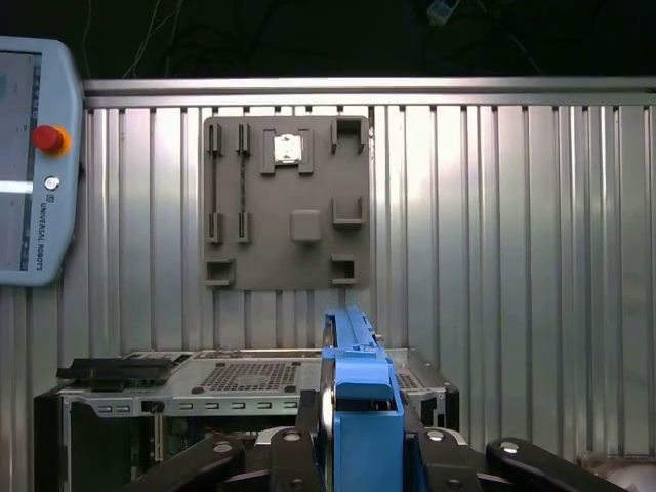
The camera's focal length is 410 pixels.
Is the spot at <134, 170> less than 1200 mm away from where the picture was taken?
yes
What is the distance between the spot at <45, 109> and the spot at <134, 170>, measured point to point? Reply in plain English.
Straight-line distance, the spot at <45, 109> to the spot at <134, 170>: 118 mm.
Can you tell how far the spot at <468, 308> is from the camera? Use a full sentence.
The spot at <468, 308> appears at a camera distance of 518 mm.
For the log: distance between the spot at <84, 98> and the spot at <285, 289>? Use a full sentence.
A straight line from the spot at <84, 98> to the spot at <285, 289> would be 349 mm long.
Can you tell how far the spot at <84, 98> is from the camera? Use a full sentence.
The range from the camera to the spot at <84, 98> is 505 mm.
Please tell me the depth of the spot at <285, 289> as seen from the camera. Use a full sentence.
Relative to the camera, the spot at <285, 289> sits at a depth of 509 mm.
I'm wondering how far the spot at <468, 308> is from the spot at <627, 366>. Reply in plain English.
Straight-line distance, the spot at <627, 366> to the spot at <468, 308>: 223 mm.
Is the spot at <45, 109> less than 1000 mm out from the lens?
yes
